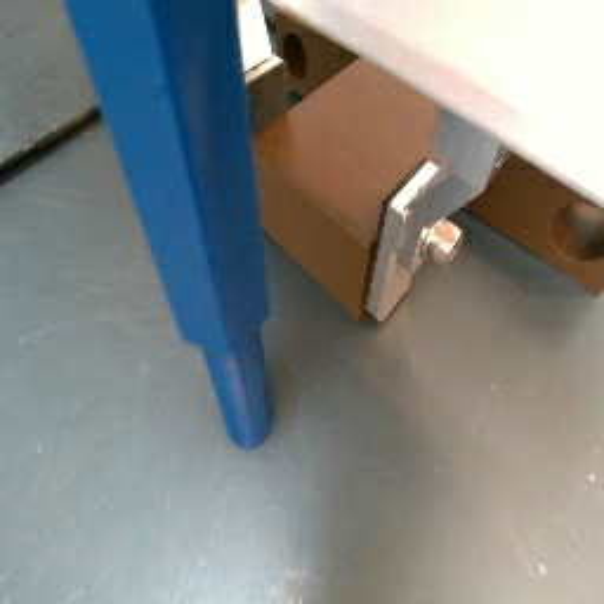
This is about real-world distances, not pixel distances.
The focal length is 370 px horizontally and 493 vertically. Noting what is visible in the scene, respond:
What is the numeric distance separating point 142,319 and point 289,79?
16.2cm

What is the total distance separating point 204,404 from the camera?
0.405ft

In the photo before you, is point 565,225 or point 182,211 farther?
point 565,225

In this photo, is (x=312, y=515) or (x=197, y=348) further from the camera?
(x=197, y=348)

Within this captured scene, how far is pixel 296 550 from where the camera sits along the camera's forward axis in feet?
0.331

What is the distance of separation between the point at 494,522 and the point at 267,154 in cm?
12.6

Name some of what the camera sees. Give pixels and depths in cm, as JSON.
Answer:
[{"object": "blue peg", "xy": [178, 213], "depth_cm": 5.7}]

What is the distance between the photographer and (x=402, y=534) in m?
0.102

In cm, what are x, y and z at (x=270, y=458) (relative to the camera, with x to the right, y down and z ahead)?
(-0.8, 3.6, 11.4)

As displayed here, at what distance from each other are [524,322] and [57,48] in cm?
24.8

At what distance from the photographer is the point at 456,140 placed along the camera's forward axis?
101 mm

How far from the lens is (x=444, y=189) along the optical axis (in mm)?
108

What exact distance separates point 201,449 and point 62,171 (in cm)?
14.7

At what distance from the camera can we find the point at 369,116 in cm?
16.7

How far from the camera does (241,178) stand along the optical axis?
0.060m

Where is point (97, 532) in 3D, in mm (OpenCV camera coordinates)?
(-57, 49, 105)

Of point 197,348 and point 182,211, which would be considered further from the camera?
point 197,348

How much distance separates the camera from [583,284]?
150mm
